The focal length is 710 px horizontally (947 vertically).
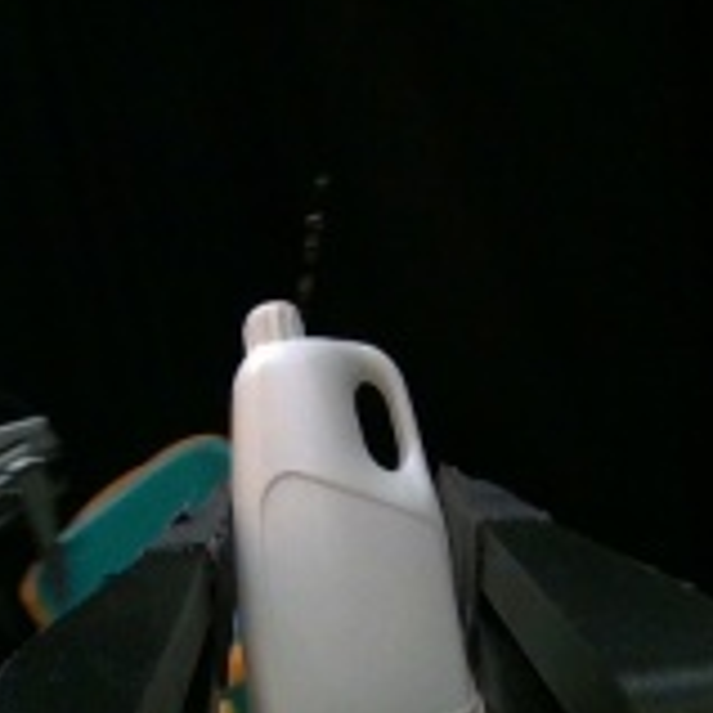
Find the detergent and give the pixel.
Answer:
(329, 558)

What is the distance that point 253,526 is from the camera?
119 millimetres

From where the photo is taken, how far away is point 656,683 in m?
0.075

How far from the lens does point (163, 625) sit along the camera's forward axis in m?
0.090

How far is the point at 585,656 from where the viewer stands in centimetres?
8.2

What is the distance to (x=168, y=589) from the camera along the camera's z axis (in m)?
0.098

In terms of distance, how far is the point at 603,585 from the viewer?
0.094 meters

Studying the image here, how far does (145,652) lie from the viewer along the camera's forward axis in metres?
0.084
